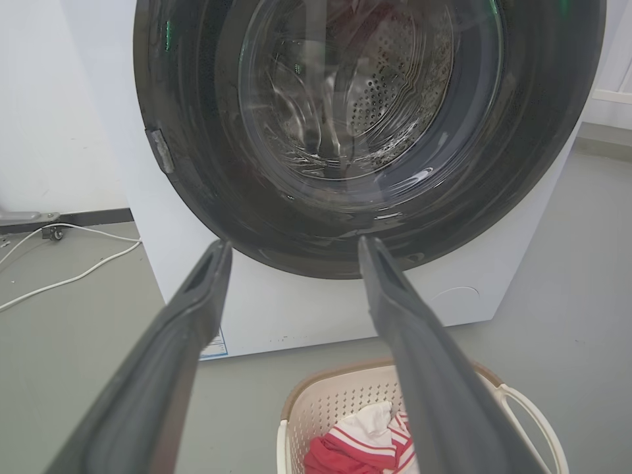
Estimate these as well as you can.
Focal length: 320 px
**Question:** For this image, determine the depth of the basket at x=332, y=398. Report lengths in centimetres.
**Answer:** Roughly 48.5 cm from the viewpoint.

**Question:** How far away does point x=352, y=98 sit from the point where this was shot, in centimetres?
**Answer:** Approximately 41.7 cm.

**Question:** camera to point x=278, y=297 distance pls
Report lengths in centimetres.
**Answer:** Point x=278, y=297 sits about 54.0 cm away.

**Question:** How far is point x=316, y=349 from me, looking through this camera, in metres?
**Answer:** 0.665 m.

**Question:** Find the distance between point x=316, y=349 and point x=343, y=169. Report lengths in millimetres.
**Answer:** Estimated: 382 mm.

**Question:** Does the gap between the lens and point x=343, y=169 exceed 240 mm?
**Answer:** Yes.

